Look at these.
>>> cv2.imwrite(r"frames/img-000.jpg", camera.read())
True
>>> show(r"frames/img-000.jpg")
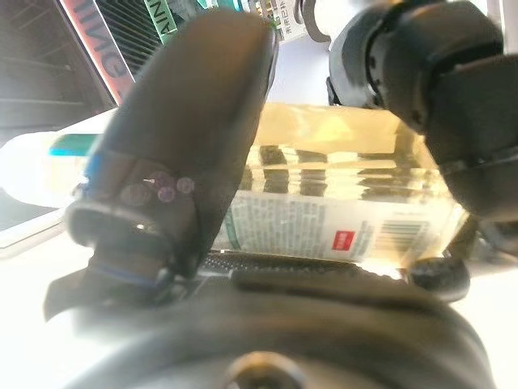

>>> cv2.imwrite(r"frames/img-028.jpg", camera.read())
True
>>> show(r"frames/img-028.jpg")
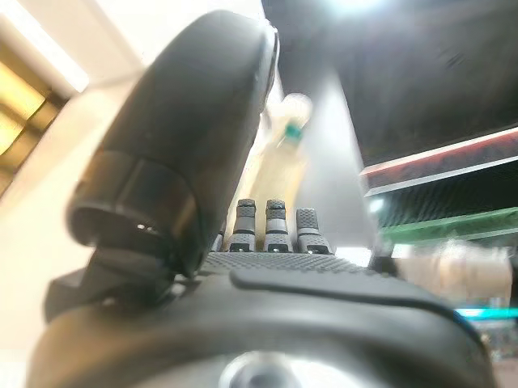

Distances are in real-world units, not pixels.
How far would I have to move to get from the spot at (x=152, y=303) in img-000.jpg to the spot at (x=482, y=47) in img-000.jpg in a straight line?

It comes to 11.9 cm.

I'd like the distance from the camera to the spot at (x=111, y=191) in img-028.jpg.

About 4.9 cm from the camera.

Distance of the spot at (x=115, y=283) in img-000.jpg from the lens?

It's about 5.7 cm away.

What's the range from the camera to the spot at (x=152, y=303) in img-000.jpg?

Somewhere near 5.8 cm.

